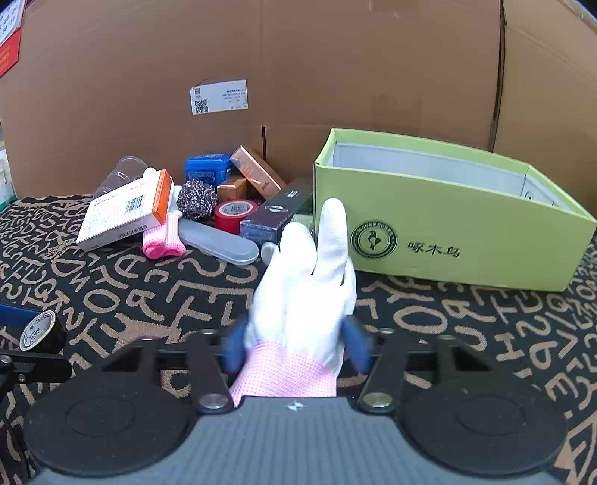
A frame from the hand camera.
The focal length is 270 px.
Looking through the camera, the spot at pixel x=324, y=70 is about 29.1 centimetres away.
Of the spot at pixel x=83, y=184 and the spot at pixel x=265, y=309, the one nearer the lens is the spot at pixel x=265, y=309.
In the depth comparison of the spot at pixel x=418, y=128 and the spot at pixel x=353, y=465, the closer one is the spot at pixel x=353, y=465.
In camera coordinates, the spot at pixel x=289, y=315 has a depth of 13.0 centimetres.
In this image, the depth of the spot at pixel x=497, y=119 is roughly 29.3 centimetres.
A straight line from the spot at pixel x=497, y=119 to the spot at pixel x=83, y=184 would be 70.3 centimetres long.
